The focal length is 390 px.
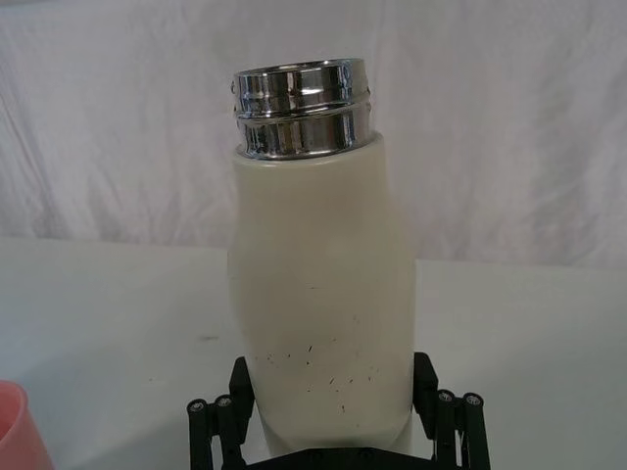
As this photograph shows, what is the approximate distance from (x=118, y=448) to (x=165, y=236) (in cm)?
38.3

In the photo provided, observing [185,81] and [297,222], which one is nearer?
[297,222]

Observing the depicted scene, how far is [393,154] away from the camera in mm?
455

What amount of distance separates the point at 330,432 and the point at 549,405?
19.6 cm

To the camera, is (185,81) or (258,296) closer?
(258,296)

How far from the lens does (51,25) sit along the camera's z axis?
49.2 centimetres

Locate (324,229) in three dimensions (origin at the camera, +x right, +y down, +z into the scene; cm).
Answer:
(0.2, -0.3, 11.2)

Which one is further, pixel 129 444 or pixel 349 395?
pixel 129 444

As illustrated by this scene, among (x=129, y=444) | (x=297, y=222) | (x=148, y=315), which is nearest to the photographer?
(x=297, y=222)

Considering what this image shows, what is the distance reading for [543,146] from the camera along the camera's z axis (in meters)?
0.42

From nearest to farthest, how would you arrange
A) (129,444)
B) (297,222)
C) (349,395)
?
(297,222)
(349,395)
(129,444)

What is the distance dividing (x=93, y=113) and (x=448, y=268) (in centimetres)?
51.2

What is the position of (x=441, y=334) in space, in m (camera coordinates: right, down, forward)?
(0.107, 0.080, 0.329)

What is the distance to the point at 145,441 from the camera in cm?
26.0

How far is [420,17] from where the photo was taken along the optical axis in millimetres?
388

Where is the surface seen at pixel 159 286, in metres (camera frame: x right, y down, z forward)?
(-0.179, 0.051, 0.438)

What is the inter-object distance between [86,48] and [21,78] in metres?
0.13

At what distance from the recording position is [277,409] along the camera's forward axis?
14.3cm

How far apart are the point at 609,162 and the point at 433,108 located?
0.20 meters

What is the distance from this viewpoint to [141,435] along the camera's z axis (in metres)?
0.26

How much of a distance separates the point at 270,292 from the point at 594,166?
0.45 meters

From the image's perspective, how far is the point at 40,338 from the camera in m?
0.37

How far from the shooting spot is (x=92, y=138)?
1.808ft
